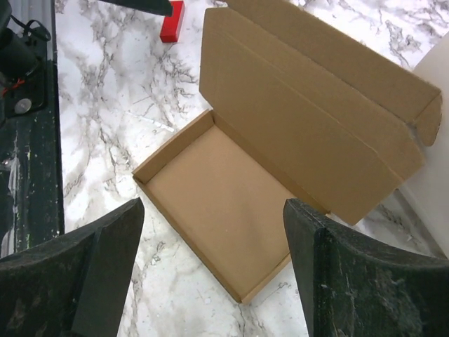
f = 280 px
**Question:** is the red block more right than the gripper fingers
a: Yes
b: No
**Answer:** b: No

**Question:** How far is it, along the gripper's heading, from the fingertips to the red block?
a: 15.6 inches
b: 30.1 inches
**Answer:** a: 15.6 inches

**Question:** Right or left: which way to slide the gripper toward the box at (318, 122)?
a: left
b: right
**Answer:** b: right

